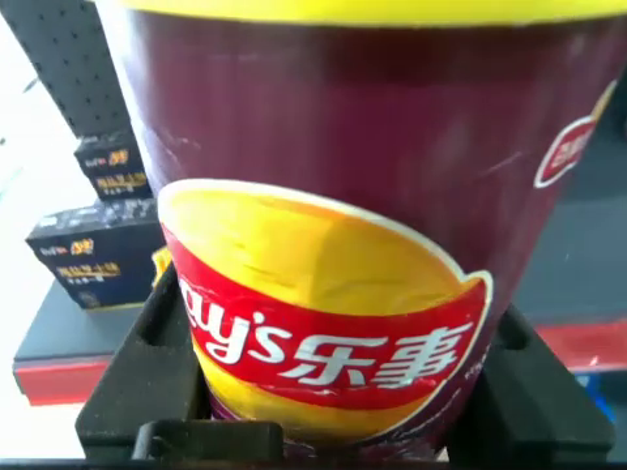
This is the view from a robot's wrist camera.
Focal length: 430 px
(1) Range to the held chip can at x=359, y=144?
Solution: About 4.3 centimeters.
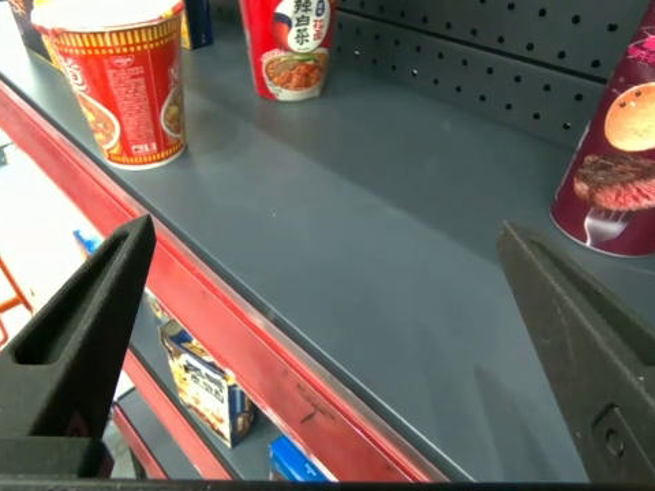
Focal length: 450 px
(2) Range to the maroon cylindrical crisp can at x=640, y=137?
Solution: About 26.7 centimeters.
